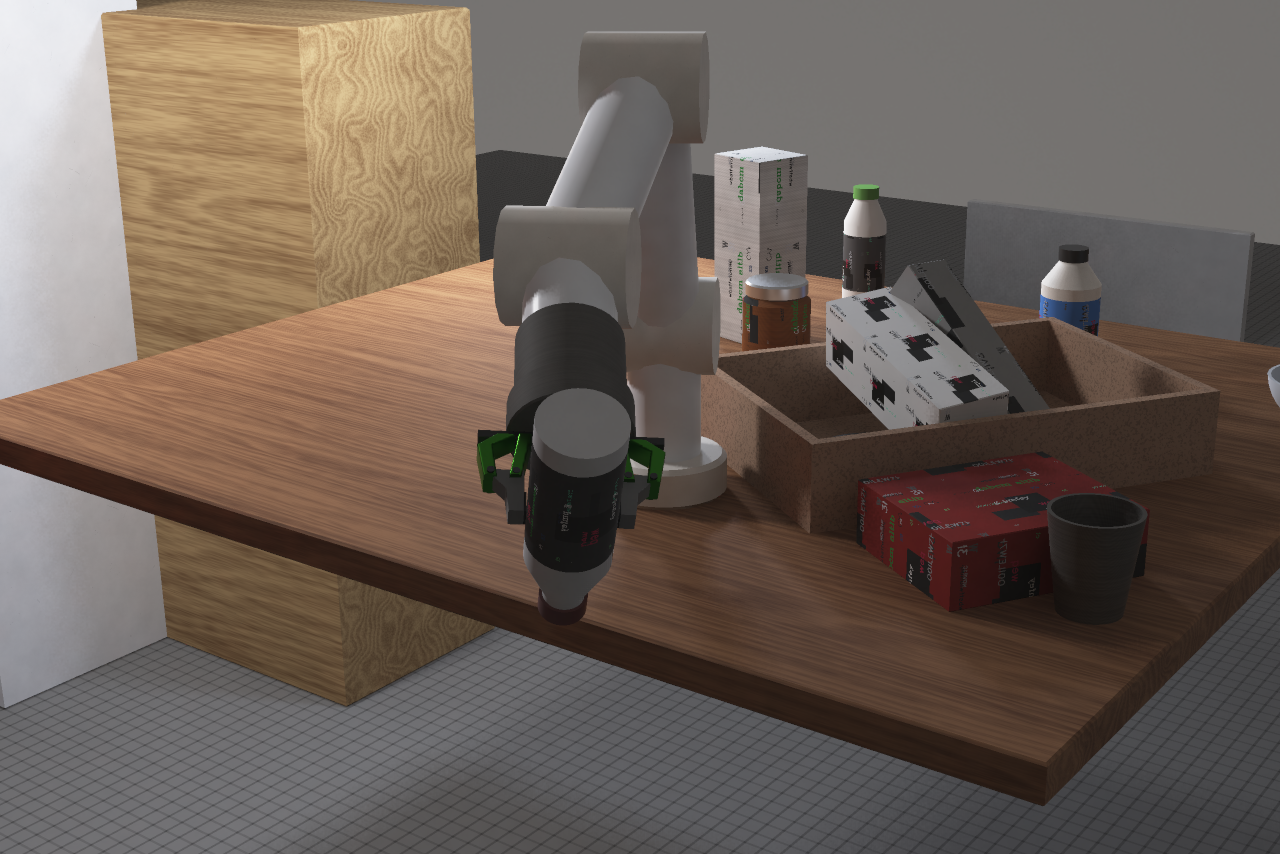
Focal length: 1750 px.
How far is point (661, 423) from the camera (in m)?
1.431
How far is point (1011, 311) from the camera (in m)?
2.022
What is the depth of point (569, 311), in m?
1.080
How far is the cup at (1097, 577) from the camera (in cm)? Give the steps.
True span ≈ 9.5 cm
Opposite edges: (1097, 493), (1097, 624)
Span in pixels = 624 − 493 = 131 px
Distance from the camera = focal length × true span ÷ span in pixels = 1750 × 9.5 ÷ 131 = 126.9 cm
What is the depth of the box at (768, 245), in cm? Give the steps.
True span ≈ 9.9 cm
Opposite edges: (714, 244), (805, 246)
Span in pixels = √((805 − 714)² + (246 − 244)²) = 91 px
Distance from the camera = focal length × true span ÷ span in pixels = 1750 × 9.9 ÷ 91 = 190.4 cm
